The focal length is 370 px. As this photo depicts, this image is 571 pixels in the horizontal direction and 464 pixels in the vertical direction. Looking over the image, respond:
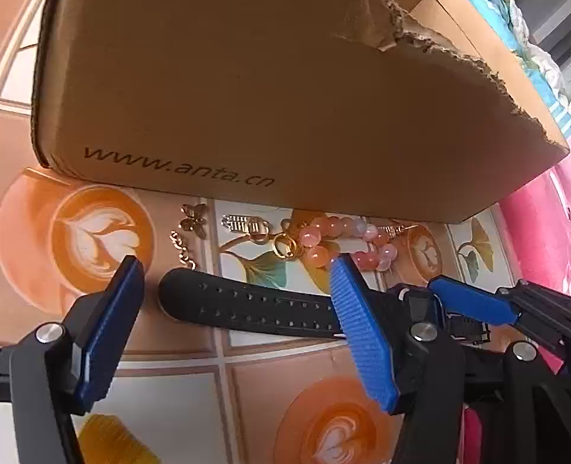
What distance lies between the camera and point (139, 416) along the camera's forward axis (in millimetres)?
104

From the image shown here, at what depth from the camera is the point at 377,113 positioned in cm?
11.6

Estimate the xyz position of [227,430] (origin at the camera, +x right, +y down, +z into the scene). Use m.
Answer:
(-0.019, 0.074, 0.120)

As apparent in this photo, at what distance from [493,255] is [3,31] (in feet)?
1.300

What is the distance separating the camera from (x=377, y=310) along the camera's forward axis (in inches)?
3.72

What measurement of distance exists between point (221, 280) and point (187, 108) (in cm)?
6.8

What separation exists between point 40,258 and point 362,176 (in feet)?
0.441

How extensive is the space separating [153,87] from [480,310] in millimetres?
204

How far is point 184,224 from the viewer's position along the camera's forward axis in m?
0.143

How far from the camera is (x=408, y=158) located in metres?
0.151

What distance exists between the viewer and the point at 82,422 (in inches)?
3.64

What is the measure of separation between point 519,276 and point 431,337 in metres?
0.317

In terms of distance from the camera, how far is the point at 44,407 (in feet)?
0.171

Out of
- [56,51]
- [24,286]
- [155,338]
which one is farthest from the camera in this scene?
[155,338]

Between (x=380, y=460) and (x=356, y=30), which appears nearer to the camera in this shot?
(x=356, y=30)

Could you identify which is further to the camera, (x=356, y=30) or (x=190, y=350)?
(x=190, y=350)

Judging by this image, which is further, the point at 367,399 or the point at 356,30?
the point at 367,399

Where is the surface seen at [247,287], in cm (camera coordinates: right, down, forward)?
(-1.5, 2.2, 14.5)

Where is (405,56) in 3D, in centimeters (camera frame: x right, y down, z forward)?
(3.5, -4.7, 9.1)

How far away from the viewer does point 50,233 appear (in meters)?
0.109

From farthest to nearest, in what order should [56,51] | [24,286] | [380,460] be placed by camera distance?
[380,460]
[24,286]
[56,51]

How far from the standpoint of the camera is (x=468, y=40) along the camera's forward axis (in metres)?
0.264

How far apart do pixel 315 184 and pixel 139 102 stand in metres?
0.088
